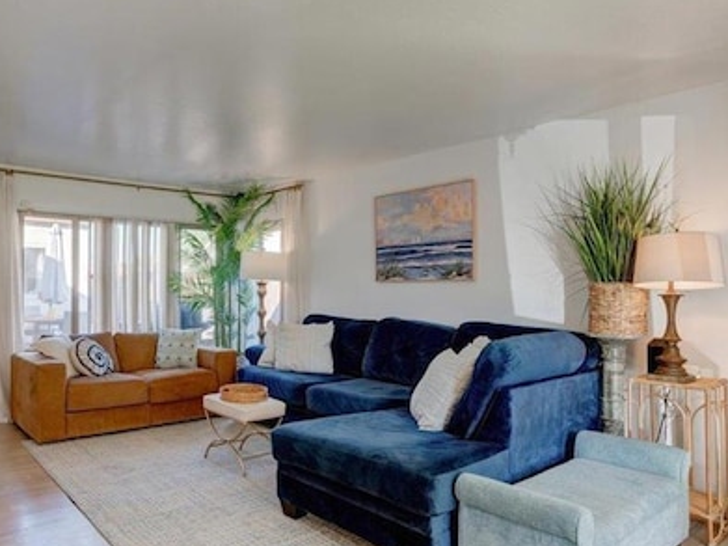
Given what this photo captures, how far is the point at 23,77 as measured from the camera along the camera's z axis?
269 centimetres

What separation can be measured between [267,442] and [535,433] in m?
2.21

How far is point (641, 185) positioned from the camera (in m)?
3.50

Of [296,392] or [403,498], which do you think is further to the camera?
[296,392]

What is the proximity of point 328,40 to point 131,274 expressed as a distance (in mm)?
3941

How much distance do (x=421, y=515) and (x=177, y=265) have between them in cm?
442

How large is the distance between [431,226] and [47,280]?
3681 mm

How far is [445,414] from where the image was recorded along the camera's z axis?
2902 mm

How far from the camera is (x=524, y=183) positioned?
408 cm

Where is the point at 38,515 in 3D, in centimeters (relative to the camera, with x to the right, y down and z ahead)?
(-176, 131, 271)

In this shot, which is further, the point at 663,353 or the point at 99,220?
the point at 99,220

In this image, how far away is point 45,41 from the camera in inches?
91.2

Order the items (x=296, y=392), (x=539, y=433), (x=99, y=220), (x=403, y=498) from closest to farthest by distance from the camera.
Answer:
1. (x=403, y=498)
2. (x=539, y=433)
3. (x=296, y=392)
4. (x=99, y=220)

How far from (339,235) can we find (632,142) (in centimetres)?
257

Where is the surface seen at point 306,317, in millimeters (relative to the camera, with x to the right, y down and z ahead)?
(-578, 436, 5307)

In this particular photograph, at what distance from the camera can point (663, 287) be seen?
10.6ft

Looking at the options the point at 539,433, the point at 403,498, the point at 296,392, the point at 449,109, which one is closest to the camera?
the point at 403,498

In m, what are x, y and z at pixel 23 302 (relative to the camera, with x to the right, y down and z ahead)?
(-3.21, 0.28, 4.79)

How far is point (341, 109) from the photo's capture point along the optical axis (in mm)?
3463

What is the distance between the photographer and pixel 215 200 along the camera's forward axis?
6173 mm

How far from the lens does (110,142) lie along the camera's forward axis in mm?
3985

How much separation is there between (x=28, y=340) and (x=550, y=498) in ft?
16.1

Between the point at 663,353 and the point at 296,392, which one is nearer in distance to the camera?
the point at 663,353
